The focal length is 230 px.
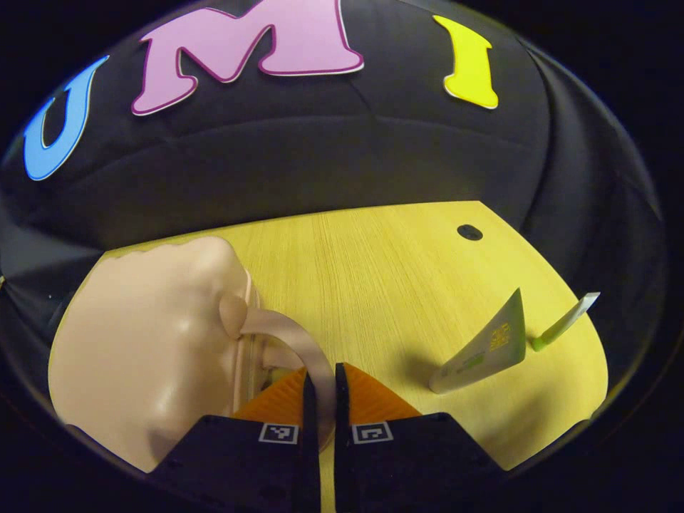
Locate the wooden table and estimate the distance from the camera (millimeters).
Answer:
[368,278], 334 millimeters

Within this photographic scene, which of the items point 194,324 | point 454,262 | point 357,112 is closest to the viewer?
point 194,324

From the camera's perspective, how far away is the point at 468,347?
138mm

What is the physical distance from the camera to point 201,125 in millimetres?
250

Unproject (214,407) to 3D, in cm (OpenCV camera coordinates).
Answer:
(-7.6, 10.5, 9.4)

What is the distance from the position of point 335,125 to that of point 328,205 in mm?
183

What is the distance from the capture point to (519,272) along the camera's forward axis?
344mm

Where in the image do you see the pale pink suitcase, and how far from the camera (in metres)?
[144, 349], 0.088 metres

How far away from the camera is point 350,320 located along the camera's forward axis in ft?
0.906

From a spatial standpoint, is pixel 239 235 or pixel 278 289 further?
pixel 239 235

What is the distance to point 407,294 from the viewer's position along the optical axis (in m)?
0.309

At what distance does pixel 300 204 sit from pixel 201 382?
1.268ft

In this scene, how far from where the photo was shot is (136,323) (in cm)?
9.9

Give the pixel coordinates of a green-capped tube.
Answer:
(564, 322)

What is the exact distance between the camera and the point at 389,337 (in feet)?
0.844

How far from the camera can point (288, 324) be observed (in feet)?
0.451

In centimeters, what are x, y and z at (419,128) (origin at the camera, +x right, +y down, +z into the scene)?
(14.4, -26.1, 33.5)

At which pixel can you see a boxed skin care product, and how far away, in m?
[484,348], 0.113 m

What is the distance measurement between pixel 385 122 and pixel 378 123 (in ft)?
0.040

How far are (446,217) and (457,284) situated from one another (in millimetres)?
208

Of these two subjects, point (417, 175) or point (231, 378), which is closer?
point (231, 378)
